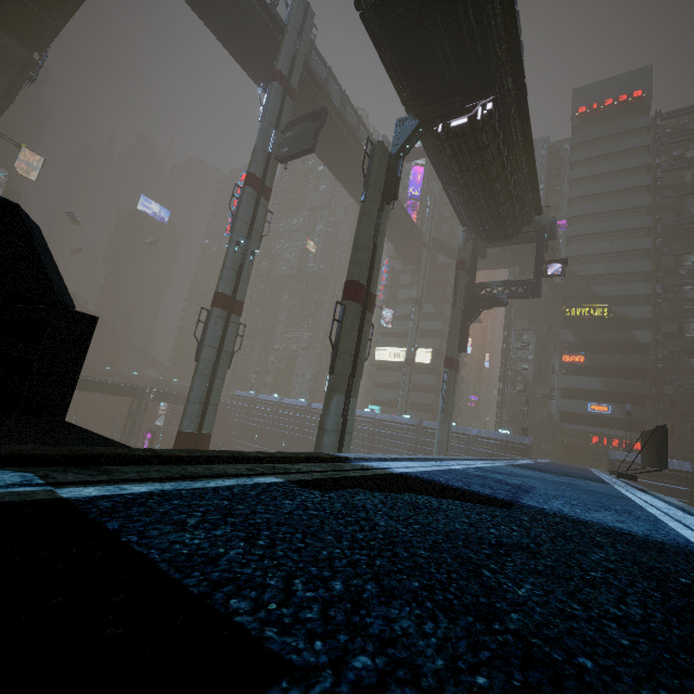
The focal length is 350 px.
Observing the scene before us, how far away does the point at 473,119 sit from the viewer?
17.3m

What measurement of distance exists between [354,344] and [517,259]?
41.3 m

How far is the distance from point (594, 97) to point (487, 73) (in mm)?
51885

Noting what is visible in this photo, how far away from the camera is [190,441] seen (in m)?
21.2

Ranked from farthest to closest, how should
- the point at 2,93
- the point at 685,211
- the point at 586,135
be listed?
the point at 586,135
the point at 685,211
the point at 2,93

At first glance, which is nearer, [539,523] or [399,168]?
[539,523]

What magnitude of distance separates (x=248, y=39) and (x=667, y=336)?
54213mm

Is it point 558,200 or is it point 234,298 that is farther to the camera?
point 558,200

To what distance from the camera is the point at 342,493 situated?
8.44ft

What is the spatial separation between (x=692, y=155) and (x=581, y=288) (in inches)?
888

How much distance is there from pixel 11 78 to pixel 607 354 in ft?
235

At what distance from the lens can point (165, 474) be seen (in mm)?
2219

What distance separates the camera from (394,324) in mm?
61250

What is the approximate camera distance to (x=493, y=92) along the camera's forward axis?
16.9 metres

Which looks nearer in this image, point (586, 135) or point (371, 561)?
point (371, 561)

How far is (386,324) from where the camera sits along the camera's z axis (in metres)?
62.1

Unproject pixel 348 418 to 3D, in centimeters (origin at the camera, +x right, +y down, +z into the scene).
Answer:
(8, 341, 1667)

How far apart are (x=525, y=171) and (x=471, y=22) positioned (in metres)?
10.1

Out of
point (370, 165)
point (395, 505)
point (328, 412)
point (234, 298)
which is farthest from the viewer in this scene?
point (234, 298)

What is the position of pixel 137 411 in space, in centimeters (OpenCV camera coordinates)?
(-3129, 962, 5175)

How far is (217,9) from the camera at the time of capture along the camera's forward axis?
26.6 metres

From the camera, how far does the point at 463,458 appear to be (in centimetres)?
1006

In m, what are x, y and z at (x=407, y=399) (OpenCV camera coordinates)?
(8.31, 7.26, 47.91)
